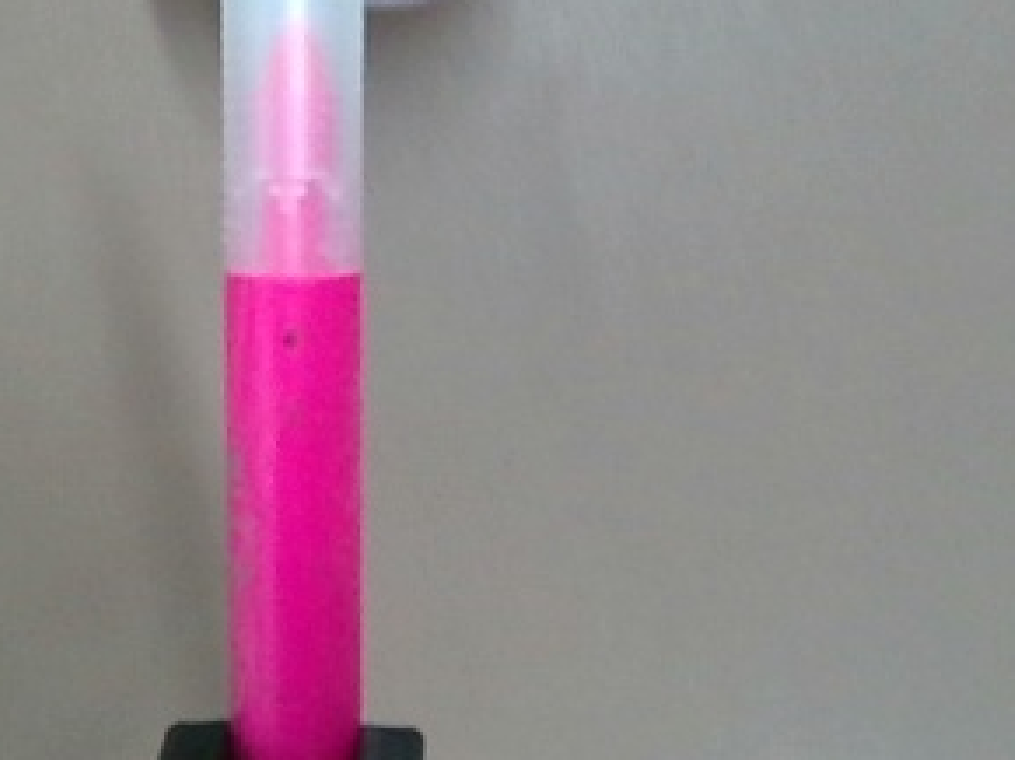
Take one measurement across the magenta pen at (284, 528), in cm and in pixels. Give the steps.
Physical size: about 1.3 cm
Opposite edges: (232, 528), (358, 528)
Apparent size = 358 - 232 = 126 px
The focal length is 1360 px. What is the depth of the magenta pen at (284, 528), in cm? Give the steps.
Distance from the camera = focal length * physical size / apparent size = 1360 * 1.3 / 126 = 14.0 cm
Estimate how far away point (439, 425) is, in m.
0.376
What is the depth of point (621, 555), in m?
0.382
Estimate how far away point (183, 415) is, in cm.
37.3
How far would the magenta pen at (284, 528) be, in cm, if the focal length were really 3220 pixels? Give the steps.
Distance from the camera = focal length * physical size / apparent size = 3220 * 1.3 / 126 = 33.2 cm
